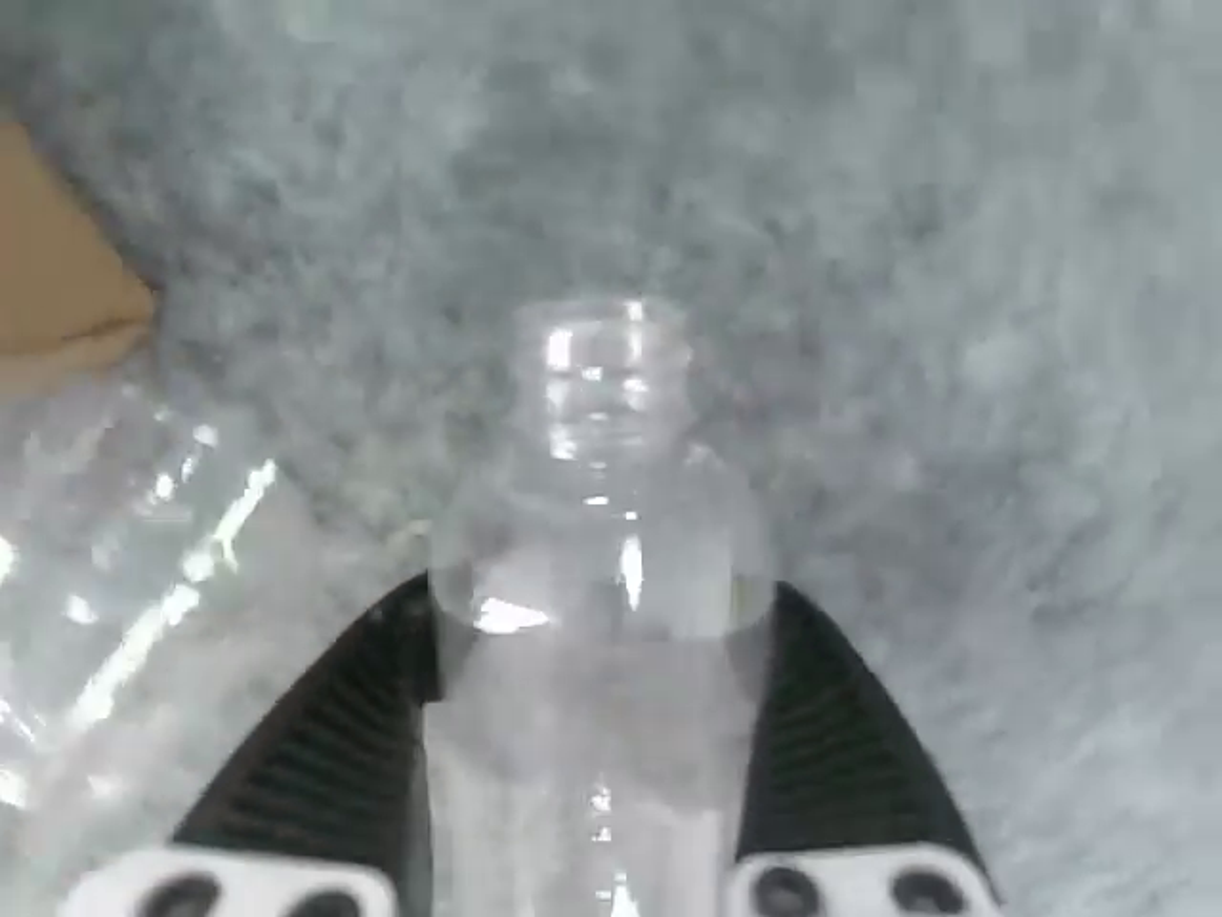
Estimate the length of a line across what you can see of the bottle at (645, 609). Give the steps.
Real span ≈ 4.7 cm
Opposite edges: (439, 604), (769, 612)
Span in pixels = √((769 - 439)² + (612 - 604)²) = 330 px
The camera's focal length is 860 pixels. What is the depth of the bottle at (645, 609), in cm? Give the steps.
Depth = focal length · real span / span in pixels = 860 · 4.7 / 330 = 12.2 cm
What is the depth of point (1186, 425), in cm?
12.2
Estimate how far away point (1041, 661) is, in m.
0.135
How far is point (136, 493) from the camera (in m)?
0.131
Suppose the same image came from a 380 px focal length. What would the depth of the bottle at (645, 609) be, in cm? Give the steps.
Depth = focal length · real span / span in pixels = 380 · 4.7 / 330 = 5.4 cm
